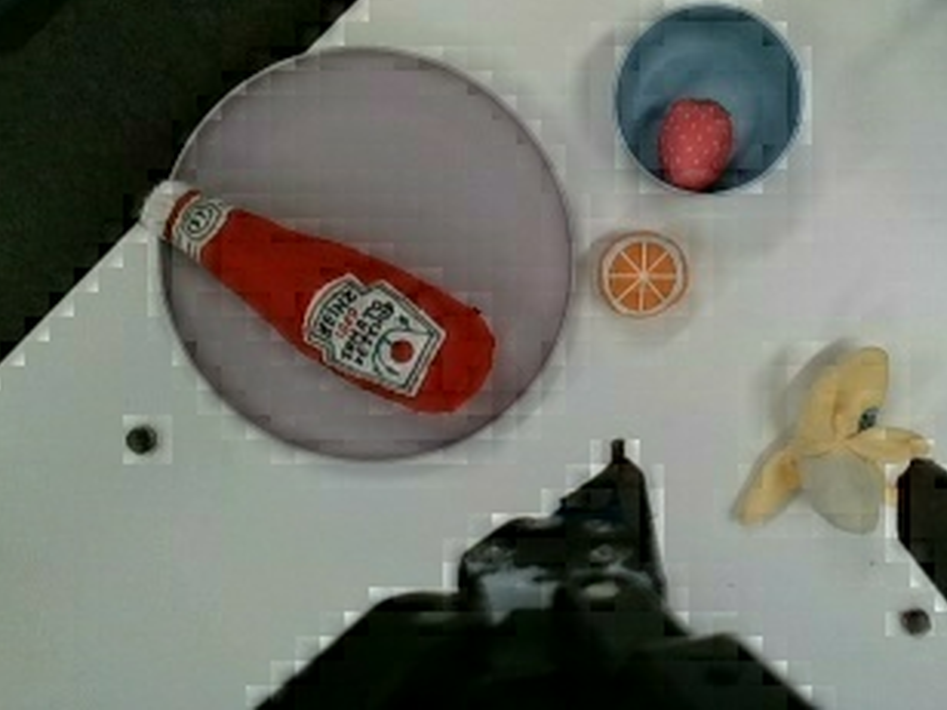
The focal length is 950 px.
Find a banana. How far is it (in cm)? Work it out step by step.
Pixel: (837, 441)
Endpoints: (791, 422), (884, 487)
Size in pixels = sqrt((884 - 791)^2 + (487 - 422)^2) = 113 px
Physical size ≈ 6.7 cm
Distance from the camera = focal length * physical size / size in pixels = 950 * 6.7 / 113 = 56.3 cm
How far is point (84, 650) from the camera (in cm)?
58.6
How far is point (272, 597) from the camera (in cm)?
58.8
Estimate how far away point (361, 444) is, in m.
0.57
